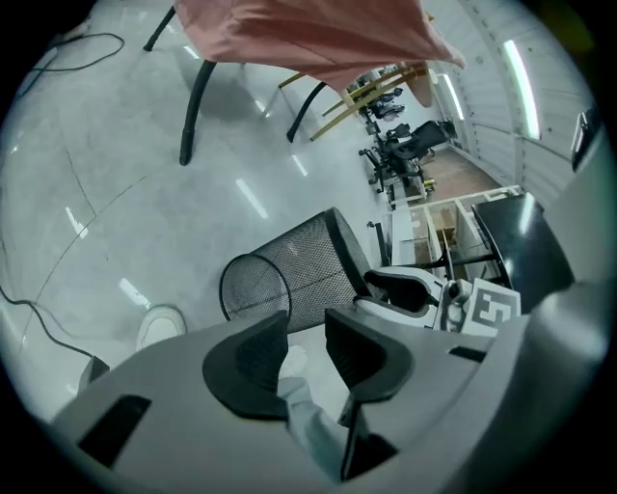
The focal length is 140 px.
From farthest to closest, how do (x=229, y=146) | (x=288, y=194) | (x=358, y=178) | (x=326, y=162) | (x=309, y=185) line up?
(x=358, y=178)
(x=326, y=162)
(x=309, y=185)
(x=288, y=194)
(x=229, y=146)

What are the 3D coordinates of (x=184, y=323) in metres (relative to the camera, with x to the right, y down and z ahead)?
(-0.271, 0.179, 0.243)

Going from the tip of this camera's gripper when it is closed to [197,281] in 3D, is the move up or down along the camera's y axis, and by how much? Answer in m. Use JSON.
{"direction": "down", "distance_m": 0.034}

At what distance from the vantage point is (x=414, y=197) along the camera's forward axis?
2.56 metres

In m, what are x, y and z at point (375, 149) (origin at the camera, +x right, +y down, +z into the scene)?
(1.446, -1.975, 2.559)

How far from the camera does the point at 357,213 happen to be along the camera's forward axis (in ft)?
3.57

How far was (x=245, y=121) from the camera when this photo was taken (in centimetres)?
42.8

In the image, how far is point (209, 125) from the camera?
327 millimetres

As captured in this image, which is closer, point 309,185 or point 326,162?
point 309,185

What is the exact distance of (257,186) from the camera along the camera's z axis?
0.45m

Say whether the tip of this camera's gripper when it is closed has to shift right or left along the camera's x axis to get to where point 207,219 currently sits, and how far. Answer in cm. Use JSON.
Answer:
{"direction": "left", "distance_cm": 25.5}

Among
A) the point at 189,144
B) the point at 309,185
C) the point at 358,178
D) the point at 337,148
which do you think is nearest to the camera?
the point at 189,144

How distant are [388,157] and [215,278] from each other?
1910 millimetres

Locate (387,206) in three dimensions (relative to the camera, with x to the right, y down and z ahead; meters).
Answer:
(1.405, -0.636, 2.302)

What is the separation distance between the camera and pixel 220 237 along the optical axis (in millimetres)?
343

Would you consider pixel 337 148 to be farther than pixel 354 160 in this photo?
No

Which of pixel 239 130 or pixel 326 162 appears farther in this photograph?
pixel 326 162

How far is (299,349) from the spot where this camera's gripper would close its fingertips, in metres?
0.47

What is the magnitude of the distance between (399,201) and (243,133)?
127.93 inches

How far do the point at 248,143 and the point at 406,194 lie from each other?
3.61 meters

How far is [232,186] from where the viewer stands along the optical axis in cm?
38.3

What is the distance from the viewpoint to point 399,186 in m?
3.22

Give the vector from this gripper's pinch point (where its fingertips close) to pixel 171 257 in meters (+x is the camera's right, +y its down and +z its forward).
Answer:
(-0.304, -0.023, 0.140)

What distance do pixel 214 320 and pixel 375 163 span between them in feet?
6.88

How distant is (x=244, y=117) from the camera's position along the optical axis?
0.42m

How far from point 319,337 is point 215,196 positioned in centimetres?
64.2

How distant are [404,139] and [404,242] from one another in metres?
1.43
